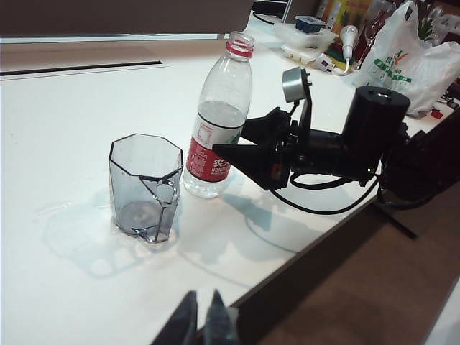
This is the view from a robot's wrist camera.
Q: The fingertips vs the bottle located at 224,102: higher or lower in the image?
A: The fingertips are lower in the image.
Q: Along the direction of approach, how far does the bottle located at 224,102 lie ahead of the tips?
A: 31.6 centimetres or so.
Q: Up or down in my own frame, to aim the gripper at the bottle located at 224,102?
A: The gripper should go down.
